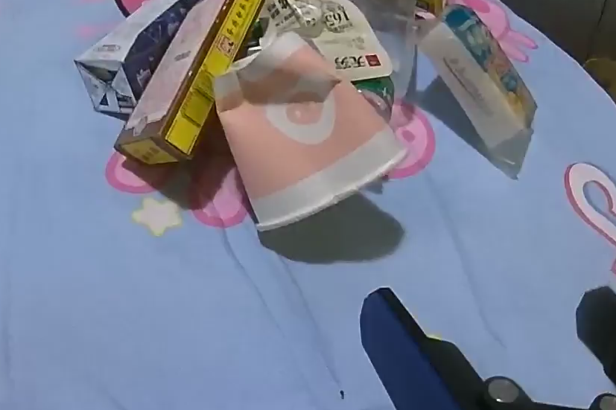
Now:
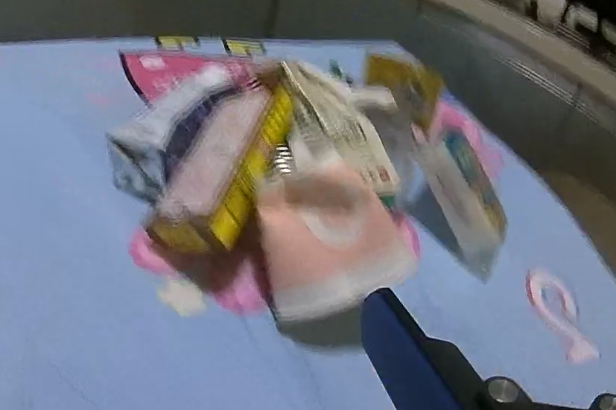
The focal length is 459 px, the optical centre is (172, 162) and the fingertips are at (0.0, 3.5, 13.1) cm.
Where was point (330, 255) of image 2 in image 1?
[304, 154]
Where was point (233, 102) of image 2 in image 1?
[202, 5]
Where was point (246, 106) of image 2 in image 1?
[210, 5]
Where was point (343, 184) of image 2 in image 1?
[307, 73]
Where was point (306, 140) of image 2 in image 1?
[279, 32]
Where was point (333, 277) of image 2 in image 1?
[310, 179]
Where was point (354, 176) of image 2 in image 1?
[320, 63]
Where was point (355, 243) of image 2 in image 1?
[331, 138]
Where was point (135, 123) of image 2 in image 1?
[101, 43]
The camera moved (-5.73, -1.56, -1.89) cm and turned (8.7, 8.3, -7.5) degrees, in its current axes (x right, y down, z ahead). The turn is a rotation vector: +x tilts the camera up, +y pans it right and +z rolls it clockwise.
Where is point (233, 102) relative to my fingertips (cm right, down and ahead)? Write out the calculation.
Match in image 1: (202, 5)
Lens distortion: small
Corrected for the turn = (202, 5) rotated by (-8.7, -8.3, 7.5) degrees = (151, 80)
Parallax in x = 151 - 233 = -82 px
Pixels from centre = 151 - 172 = -21 px
Depth = (focal length · move right - pixels from centre · move ahead) / parallax = (459 · (-5.73) - (-21) · (-1.89)) / (-82) = (-2630.07 - 39.69) / (-82) = -2669.76 / (-82) = 32.6 cm
Right of the camera ≈ 4.4 cm
Down from the camera ≈ -4.4 cm
Offset = (right, down, depth) - fingertips = (4.4, -4.4, 32.6) - (0.0, 3.5, 13.1) = (4.4, -7.9, 19.5) cm
Between the fingers? no
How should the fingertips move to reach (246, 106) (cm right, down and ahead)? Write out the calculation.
Match in image 1: (210, 5)
Lens distortion: small
Corrected for the turn = (210, 5) rotated by (-8.7, -8.3, 7.5) degrees = (158, 82)
Parallax in x = 158 - 246 = -88 px
Pixels from centre = 158 - 172 = -14 px
Depth = (focal length · move right - pixels from centre · move ahead) / parallax = (459 · (-5.73) - (-14) · (-1.89)) / (-88) = (-2630.07 - 26.46) / (-88) = -2656.53 / (-88) = 30.2 cm
Right of the camera ≈ 5.0 cm
Down from the camera ≈ -3.8 cm
Offset = (right, down, depth) - fingertips = (5.0, -3.8, 30.2) - (0.0, 3.5, 13.1) = (5.0, -7.3, 17.1) cm
Between the fingers? no
